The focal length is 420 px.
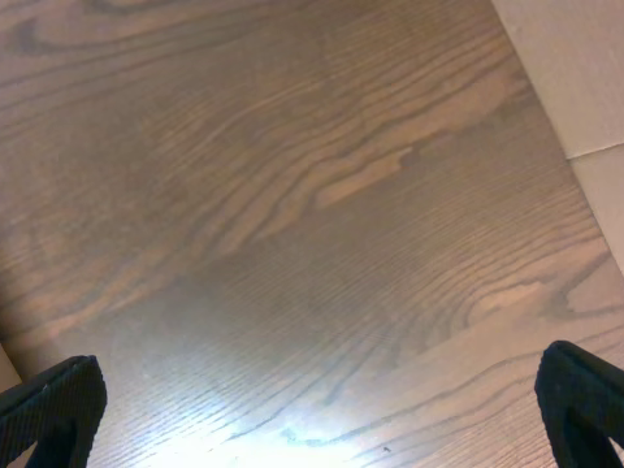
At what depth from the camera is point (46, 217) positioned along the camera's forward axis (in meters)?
0.394

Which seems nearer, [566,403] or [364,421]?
[566,403]

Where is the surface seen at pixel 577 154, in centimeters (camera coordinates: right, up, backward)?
(28.4, 8.6, -45.3)

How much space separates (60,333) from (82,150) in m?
0.176

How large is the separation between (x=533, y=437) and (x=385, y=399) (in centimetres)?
37.1

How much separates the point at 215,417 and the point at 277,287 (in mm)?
140

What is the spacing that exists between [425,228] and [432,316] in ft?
0.302

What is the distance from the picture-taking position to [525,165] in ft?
1.503

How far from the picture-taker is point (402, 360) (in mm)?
434

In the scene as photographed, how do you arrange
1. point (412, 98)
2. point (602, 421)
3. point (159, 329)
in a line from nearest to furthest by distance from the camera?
1. point (602, 421)
2. point (159, 329)
3. point (412, 98)

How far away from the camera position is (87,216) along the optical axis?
399 millimetres

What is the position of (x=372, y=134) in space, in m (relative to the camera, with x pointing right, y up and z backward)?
(0.062, 0.103, -0.437)

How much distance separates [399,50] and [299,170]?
16.8cm

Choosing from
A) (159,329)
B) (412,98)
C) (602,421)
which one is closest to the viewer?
(602,421)

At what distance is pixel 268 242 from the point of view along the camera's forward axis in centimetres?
42.0

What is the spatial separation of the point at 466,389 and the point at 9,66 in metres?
0.556

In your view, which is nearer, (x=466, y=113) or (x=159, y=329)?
(x=159, y=329)

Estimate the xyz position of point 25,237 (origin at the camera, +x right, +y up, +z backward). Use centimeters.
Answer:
(-27.1, -0.3, -39.1)

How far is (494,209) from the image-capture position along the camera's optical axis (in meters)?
0.452

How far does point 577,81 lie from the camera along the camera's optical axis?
41.3cm

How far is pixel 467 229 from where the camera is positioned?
447 millimetres

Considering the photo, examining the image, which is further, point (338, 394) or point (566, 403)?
point (338, 394)

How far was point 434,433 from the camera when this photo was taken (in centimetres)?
43.7
